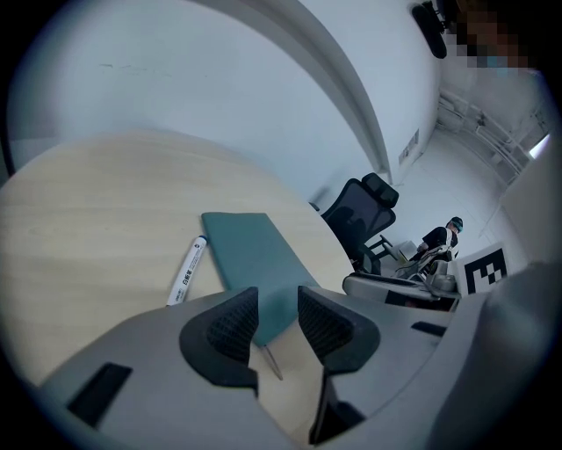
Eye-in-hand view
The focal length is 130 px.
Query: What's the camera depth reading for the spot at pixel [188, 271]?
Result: 154 millimeters.
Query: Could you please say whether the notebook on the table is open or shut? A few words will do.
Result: It is shut.
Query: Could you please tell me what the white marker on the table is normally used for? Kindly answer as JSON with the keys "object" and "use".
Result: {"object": "marker", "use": "writing or drawing"}
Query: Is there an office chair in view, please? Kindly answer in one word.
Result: Yes
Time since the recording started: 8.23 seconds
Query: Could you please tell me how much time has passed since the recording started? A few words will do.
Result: 8.23 seconds
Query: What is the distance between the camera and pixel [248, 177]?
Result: Looks like 527 millimeters.
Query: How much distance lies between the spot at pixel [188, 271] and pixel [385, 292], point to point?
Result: It's about 242 millimeters.
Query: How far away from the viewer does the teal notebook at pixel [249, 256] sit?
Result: The camera is 222 millimeters from the teal notebook at pixel [249, 256].
